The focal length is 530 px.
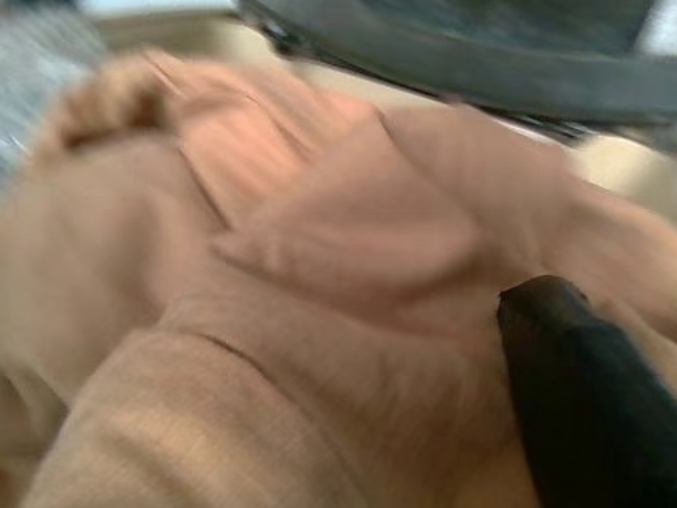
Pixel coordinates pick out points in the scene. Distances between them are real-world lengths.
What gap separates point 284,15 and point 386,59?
0.352 feet

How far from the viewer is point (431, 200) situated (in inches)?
4.33

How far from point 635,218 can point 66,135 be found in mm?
153

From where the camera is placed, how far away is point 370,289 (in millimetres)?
92

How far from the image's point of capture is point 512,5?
44.4 centimetres

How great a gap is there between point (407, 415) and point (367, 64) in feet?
1.514

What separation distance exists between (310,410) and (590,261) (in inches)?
2.97

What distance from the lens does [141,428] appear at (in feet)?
0.208

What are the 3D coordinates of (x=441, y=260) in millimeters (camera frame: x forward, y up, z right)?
(99, -1, 20)

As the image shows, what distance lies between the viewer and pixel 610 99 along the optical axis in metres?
0.432

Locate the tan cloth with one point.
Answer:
(301, 298)

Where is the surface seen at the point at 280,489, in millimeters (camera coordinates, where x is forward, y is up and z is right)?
(63, -28, -7)

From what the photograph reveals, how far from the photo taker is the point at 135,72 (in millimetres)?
157

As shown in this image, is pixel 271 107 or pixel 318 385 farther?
pixel 271 107

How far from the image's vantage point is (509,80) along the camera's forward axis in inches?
18.05

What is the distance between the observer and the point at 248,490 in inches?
2.41

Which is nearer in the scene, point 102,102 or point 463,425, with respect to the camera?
point 463,425

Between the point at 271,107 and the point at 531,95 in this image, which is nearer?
the point at 271,107
